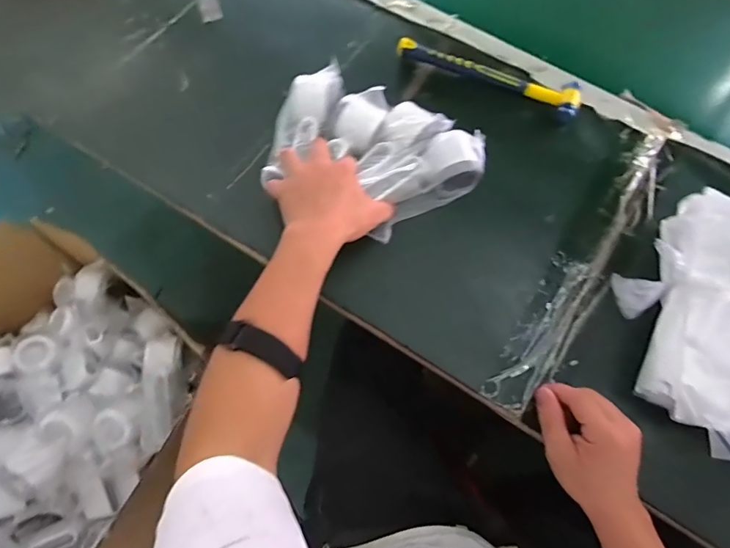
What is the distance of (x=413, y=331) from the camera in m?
0.56

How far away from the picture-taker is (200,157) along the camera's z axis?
685 mm

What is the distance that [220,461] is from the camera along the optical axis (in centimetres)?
32.1

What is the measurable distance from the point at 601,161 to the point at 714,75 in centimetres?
55.4

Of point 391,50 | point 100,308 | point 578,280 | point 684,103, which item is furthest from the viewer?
point 684,103

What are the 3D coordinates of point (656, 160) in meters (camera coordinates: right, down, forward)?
(0.360, -0.140, 0.554)

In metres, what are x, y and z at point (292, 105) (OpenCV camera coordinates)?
(-0.084, -0.199, 0.547)

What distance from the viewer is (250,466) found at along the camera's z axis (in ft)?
1.07

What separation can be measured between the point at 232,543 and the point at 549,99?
0.59 meters

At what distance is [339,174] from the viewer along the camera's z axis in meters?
0.48

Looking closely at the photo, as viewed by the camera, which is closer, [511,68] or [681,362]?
[681,362]

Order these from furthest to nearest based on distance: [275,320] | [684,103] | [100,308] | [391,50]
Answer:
[684,103] → [100,308] → [391,50] → [275,320]

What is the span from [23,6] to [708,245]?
926mm

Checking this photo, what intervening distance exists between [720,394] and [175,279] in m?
1.14

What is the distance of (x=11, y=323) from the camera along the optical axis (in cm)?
85.2

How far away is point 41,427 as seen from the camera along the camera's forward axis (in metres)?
0.62

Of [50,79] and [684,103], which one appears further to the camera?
[684,103]

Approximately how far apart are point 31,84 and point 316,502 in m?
0.71

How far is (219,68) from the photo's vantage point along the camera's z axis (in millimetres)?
649

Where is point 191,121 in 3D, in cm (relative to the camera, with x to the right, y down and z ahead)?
(-24.4, -21.6, 66.5)

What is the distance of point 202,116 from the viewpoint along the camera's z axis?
663mm

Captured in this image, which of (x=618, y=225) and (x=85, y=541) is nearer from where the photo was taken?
(x=618, y=225)

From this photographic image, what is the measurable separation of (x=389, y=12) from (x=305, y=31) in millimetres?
123
